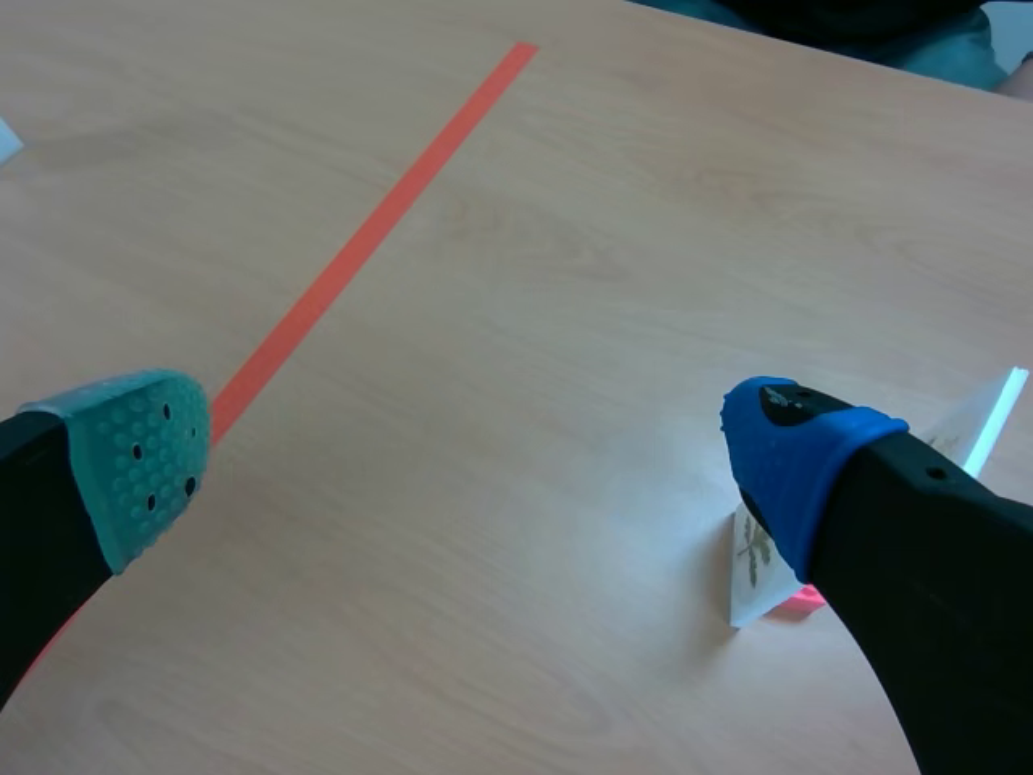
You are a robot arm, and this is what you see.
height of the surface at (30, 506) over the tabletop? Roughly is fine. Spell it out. twenty-three centimetres
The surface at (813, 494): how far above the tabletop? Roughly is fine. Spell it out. twenty-two centimetres
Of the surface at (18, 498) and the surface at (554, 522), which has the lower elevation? the surface at (554, 522)
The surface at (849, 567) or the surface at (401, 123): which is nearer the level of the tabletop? the surface at (401, 123)
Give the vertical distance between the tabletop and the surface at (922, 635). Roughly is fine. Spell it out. twenty-three centimetres
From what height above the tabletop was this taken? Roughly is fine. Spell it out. thirty-one centimetres
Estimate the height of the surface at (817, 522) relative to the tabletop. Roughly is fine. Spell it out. twenty-two centimetres
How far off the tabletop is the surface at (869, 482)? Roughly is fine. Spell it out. twenty-three centimetres
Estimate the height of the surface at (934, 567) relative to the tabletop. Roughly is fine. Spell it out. twenty-four centimetres
